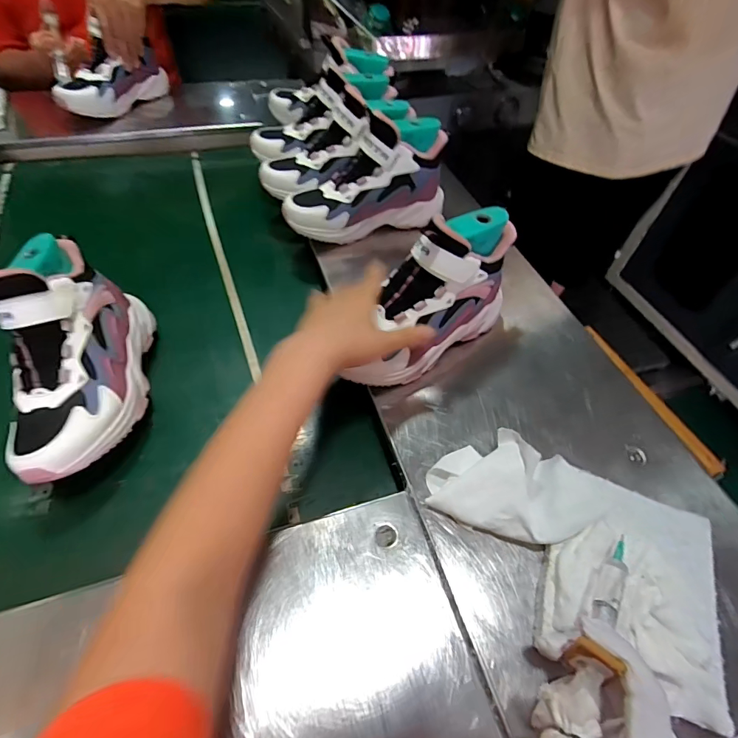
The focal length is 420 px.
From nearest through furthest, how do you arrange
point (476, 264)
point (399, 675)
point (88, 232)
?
point (399, 675)
point (476, 264)
point (88, 232)

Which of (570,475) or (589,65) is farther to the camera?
(589,65)

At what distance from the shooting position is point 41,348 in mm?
379

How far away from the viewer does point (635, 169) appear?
0.78 meters

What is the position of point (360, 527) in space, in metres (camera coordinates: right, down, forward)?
(-0.007, 0.138, 0.366)

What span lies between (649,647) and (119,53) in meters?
1.10

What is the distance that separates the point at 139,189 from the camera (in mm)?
879

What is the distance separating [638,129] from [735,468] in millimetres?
1337

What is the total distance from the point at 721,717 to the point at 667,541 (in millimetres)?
116

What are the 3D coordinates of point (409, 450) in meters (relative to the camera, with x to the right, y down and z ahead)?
(0.040, 0.080, 0.414)

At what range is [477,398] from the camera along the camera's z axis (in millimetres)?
461

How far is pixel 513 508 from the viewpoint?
0.35 m

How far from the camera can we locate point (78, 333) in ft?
1.34

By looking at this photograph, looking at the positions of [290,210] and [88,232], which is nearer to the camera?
[290,210]

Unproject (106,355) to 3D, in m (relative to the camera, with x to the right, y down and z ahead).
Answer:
(-0.261, -0.014, 0.418)

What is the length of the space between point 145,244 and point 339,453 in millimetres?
756

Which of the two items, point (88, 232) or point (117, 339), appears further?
point (88, 232)

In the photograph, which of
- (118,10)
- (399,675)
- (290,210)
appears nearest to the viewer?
(399,675)

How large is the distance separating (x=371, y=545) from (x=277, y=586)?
0.08 metres

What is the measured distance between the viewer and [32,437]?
375 millimetres

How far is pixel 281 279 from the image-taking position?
608 millimetres

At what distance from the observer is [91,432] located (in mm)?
384

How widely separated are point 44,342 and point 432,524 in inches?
15.20
